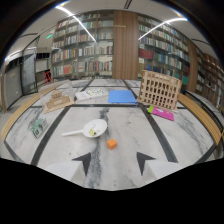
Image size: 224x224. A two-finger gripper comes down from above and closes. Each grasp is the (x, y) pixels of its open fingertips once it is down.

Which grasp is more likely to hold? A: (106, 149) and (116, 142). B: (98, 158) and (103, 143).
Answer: A

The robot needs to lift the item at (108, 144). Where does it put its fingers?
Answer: [[105, 141], [118, 150]]

